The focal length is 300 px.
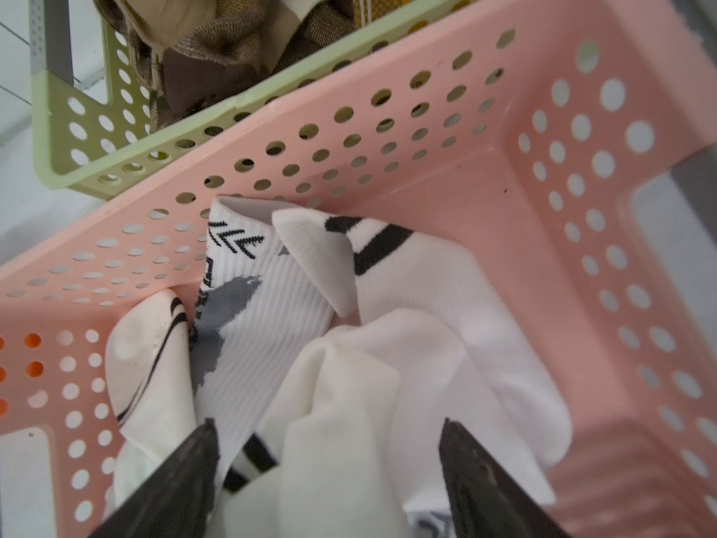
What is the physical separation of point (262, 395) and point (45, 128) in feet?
0.532

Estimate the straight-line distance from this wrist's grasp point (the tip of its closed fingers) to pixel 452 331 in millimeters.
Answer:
68

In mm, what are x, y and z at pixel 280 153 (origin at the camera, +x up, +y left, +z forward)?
(45, 33, 123)

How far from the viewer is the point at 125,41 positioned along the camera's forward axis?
186mm

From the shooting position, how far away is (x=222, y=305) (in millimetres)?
158

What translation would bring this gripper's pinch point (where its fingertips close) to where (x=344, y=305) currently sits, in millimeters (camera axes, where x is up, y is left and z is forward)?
(33, -2, 60)

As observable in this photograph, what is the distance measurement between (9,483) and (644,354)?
403 mm

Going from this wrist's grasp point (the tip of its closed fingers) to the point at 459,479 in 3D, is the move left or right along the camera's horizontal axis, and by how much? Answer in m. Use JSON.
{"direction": "right", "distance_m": 0.037}

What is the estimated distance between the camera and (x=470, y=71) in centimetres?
12.0

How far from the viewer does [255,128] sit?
0.352ft

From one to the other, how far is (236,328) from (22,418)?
11.1 centimetres

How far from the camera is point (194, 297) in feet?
0.606

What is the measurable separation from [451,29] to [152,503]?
14.6 cm

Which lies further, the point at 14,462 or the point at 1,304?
the point at 14,462

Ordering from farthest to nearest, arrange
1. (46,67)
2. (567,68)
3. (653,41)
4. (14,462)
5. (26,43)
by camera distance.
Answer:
(26,43) → (14,462) → (46,67) → (567,68) → (653,41)

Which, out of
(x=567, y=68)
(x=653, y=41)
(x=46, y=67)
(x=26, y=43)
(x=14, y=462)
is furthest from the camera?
(x=26, y=43)

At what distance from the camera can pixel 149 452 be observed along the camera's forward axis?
12.9 cm

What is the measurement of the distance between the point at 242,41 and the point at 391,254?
0.396ft

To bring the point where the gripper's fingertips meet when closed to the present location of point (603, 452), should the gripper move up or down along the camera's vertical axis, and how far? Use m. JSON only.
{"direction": "down", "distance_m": 0.024}

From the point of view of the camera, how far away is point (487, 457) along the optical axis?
3.15 inches

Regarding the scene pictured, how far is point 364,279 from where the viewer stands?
134mm

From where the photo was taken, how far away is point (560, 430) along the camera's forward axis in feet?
0.444

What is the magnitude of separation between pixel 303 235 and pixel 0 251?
1.055 ft

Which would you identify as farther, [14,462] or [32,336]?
[14,462]

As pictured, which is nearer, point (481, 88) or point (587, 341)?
point (481, 88)

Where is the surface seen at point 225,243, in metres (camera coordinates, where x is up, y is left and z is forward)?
(0.012, 0.065, 0.138)

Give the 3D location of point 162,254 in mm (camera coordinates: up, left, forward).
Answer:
(7, 106, 151)
